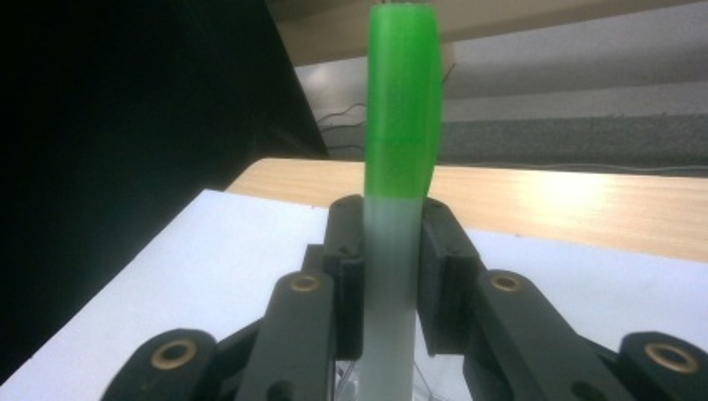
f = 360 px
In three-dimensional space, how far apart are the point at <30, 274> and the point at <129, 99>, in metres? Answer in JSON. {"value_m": 0.51}
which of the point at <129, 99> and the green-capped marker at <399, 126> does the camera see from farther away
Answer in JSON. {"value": "point at <129, 99>"}
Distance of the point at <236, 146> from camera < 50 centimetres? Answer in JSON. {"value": false}
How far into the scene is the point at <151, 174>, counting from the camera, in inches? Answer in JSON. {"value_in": 42}
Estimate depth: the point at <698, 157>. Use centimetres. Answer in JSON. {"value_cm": 109}
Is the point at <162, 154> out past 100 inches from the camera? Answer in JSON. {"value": false}
